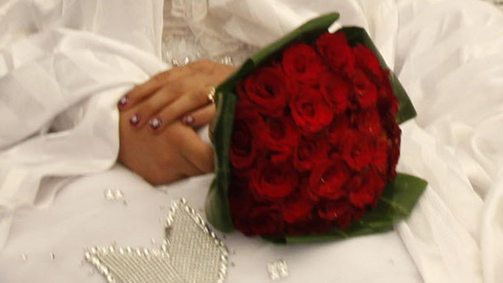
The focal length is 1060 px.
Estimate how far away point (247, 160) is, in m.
1.116
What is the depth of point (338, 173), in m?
1.119
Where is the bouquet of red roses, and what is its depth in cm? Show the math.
Location: (311, 140)
Opposite edges: (276, 239), (351, 27)
Span in pixels = √((351 − 276)² + (239 − 27)²) = 225 px
True span ≈ 23.8 cm
Distance from the camera = focal length × true span ÷ span in pixels = 1060 × 23.8 ÷ 225 = 112.1 cm
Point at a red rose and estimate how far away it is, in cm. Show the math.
Location: (246, 137)
Opposite edges: (242, 168), (250, 108)
Span in pixels = √((250 − 242)² + (168 − 108)²) = 61 px
True span ≈ 6.4 cm
Distance from the camera = focal length × true span ÷ span in pixels = 1060 × 6.4 ÷ 61 = 111.2 cm
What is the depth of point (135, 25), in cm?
140.4
